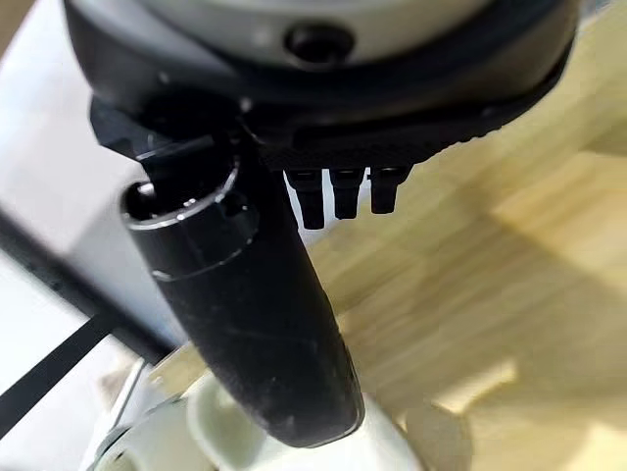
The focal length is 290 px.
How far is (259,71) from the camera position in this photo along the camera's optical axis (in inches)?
1.74

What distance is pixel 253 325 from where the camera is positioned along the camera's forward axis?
0.07 m

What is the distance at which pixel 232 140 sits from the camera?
5.5 centimetres

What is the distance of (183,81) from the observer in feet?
0.15

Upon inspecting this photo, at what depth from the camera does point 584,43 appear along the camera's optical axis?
0.20 metres

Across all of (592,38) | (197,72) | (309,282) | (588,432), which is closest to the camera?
(197,72)

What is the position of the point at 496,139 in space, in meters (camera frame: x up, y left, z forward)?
(0.082, -0.144, 0.229)

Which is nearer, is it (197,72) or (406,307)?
(197,72)

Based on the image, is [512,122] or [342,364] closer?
[342,364]

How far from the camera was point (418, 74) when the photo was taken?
0.04 meters

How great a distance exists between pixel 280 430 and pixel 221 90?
0.08m

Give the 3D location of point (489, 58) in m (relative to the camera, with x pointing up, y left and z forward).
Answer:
(0.028, -0.027, 0.045)

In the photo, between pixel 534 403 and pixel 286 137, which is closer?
pixel 286 137

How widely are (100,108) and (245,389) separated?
2.70 inches

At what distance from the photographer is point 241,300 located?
2.44 inches

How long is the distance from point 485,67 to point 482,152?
0.726 feet

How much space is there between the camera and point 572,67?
204 millimetres

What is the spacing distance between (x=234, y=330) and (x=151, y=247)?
0.080 ft

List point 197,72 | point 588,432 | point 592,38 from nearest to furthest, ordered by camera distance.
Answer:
1. point 197,72
2. point 588,432
3. point 592,38

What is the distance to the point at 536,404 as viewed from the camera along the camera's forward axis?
12.9 centimetres

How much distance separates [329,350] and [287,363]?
0.041ft

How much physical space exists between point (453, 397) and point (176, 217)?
172mm

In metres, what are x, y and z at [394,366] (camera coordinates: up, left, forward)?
(-0.086, -0.059, 0.210)
